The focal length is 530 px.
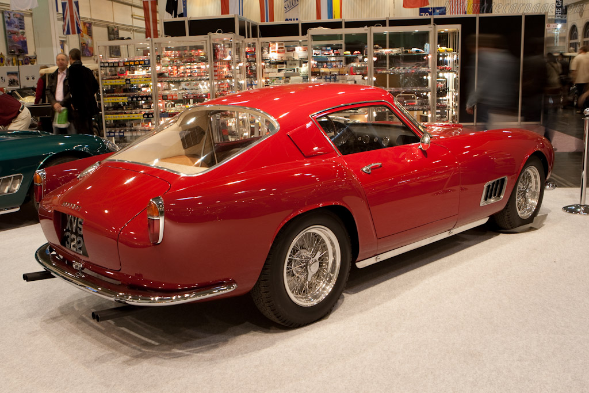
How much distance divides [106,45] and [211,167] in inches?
351

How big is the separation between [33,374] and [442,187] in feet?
9.20

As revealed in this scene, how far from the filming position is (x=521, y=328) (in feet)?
10.1

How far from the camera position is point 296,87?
12.2ft

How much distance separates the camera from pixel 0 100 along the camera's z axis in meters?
7.33

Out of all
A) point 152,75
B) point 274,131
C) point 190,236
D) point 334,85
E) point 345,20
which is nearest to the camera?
point 190,236

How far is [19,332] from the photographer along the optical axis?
3238 millimetres

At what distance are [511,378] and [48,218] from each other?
269 cm

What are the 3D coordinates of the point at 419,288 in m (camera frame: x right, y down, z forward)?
(0.87, 0.64, 3.68)

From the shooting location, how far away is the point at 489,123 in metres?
6.56

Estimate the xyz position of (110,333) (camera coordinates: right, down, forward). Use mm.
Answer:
(-1107, 822, 3178)

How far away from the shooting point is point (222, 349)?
294cm

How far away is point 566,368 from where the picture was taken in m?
2.66

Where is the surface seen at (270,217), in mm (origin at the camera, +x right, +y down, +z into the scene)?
(-127, 110, 2820)

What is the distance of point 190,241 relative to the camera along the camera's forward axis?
8.52 feet

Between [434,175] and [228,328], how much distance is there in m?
1.76

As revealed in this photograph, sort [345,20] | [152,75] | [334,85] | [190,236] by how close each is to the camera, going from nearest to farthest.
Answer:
[190,236] → [334,85] → [152,75] → [345,20]

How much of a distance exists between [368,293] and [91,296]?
1940 mm

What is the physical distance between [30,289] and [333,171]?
245cm

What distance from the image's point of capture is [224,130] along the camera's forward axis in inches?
148

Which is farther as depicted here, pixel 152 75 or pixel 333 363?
pixel 152 75

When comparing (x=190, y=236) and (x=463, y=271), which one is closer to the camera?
(x=190, y=236)

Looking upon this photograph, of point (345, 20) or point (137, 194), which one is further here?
point (345, 20)
